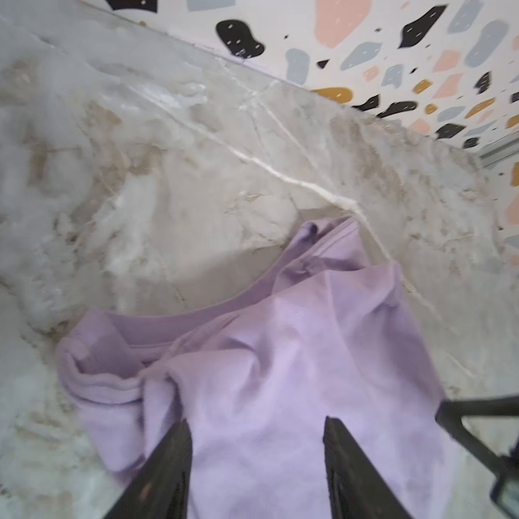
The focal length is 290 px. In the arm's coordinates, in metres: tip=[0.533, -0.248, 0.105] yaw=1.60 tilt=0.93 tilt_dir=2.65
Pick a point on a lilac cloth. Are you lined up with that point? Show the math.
Lilac cloth: pixel (309, 348)
Where the gripper would land if it went straight down: (201, 422)
Gap right in the image: about 0.069 m
Gap up in the image: about 0.032 m
Image right, in the arm's axes = (cos(yaw), sin(yaw)) = (cos(1.60), sin(1.60)) = (-0.029, 1.000)
Image up, in the arm's axes = (-sin(yaw), cos(yaw)) = (-1.000, -0.029)
Move = gap right * image right + gap up * image up = 0.069 * (-0.029, 1.000) + 0.032 * (-1.000, -0.029) = (-0.034, 0.068) m
Goal = tip + move = (0.533, -0.248) + (-0.034, 0.068) = (0.499, -0.180) m
Length of the move = sqrt((-0.034)^2 + 0.068^2) = 0.076 m
Lined up (within 0.02 m)? 0.076 >= 0.02, so no
